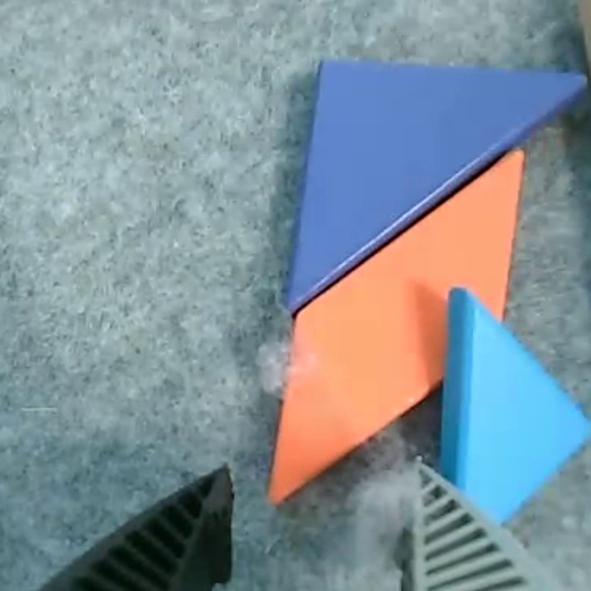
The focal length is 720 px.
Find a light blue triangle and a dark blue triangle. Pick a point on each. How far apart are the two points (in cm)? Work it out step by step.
Light blue triangle: pixel (504, 414), depth ≈ 11.5 cm
Dark blue triangle: pixel (410, 158), depth ≈ 12.7 cm
Difference in the image plane ≈ 4.6 cm
Depth difference = 12.7 - 11.5 = 1.2 cm
Distance = √(difference in the image plane² + depth difference²) = √(4.6² + 1.2²) = 4.8 cm
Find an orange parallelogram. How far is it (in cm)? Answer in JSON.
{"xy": [386, 371], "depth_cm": 12.4}
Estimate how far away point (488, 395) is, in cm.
11.4
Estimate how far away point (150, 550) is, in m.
0.11
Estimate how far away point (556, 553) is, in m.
0.12
